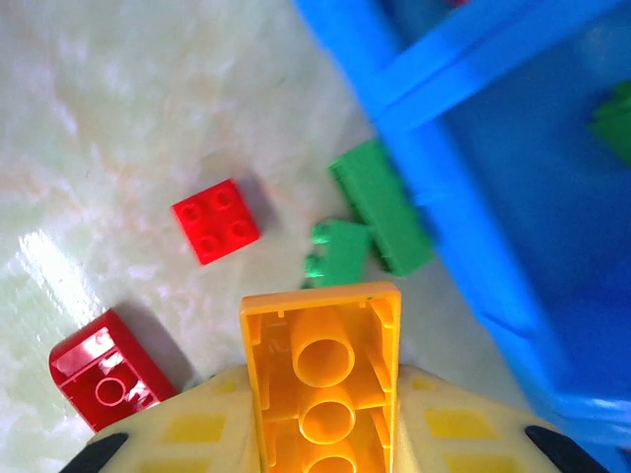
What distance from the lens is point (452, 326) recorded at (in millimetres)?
217

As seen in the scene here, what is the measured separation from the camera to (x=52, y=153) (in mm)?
185

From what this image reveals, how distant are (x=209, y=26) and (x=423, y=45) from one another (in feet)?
0.39

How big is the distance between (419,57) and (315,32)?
0.07m

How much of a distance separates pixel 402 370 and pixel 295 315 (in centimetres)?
2.8

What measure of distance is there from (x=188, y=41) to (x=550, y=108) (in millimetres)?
200

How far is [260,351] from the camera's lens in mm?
81

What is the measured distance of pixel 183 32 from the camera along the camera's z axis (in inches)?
7.51

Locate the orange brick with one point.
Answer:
[320,345]

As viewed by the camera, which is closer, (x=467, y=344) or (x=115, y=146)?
(x=115, y=146)

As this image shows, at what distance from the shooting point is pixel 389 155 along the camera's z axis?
0.18 metres

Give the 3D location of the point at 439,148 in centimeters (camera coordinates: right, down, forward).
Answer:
(4.8, -3.5, 15.3)

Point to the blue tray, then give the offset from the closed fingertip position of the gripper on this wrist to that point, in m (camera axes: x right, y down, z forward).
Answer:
(473, 197), offset (0.062, -0.053, 0.063)

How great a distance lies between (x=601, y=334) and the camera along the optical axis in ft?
0.59

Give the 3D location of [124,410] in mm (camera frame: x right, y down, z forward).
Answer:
(-90, 80, 176)

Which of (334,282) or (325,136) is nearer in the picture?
(334,282)

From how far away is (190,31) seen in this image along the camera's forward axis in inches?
7.52

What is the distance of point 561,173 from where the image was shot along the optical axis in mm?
219
